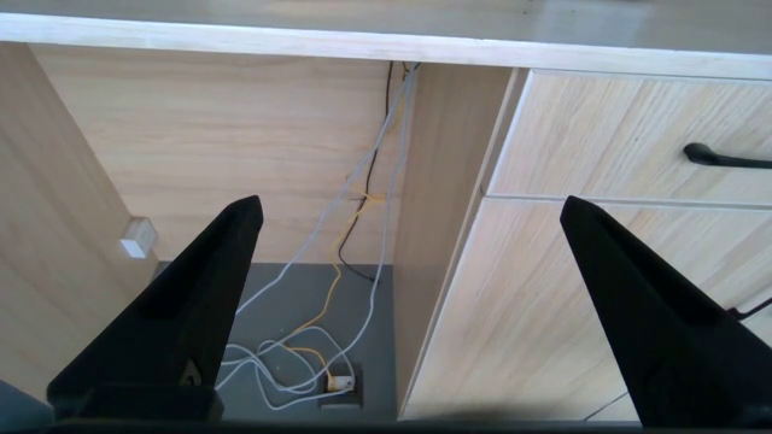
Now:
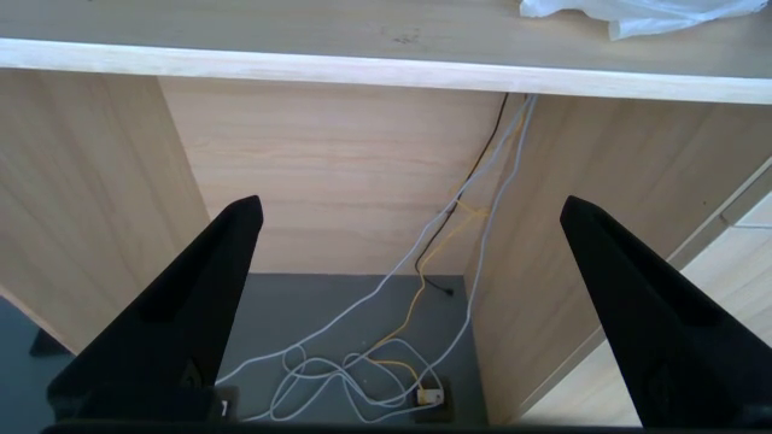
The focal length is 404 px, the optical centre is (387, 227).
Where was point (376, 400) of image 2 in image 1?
[285, 386]
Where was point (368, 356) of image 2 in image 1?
[284, 343]
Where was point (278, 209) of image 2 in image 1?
[190, 196]
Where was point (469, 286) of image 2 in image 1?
[393, 275]
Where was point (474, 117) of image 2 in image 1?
[367, 102]
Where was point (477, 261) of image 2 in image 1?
[396, 249]
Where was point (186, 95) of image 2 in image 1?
[71, 79]
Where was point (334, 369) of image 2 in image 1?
[247, 355]
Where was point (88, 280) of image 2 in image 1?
out of view
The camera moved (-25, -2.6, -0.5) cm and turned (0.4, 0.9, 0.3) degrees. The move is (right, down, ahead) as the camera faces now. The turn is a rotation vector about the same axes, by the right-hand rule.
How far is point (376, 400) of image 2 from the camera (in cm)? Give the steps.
Match in image 1: (285, 386)
Lens distortion: small
With the camera's turn undone = (285, 386) rotated by (-0.4, -0.9, -0.3) degrees = (279, 390)
Parallax in x = 279 − 376 = -97 px
Pixels from centre = 279 − 387 = -108 px
Depth = (focal length × move right − pixels from centre × move ahead) ÷ parallax = (404 × (-25) − (-108) × (-0.5)) ÷ (-97) = (-10100 − 54) ÷ (-97) = -10154 ÷ (-97) = 104.7 cm
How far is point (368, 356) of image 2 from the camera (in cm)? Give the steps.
Match in image 1: (284, 343)
Lens distortion: small
With the camera's turn undone = (284, 343) rotated by (-0.4, -0.9, -0.3) degrees = (278, 347)
Parallax in x = 278 − 368 = -90 px
Pixels from centre = 278 − 387 = -109 px
Depth = (focal length × move right − pixels from centre × move ahead) ÷ parallax = (404 × (-25) − (-109) × (-0.5)) ÷ (-90) = (-10100 − 54.5) ÷ (-90) = -10154.5 ÷ (-90) = 112.8 cm
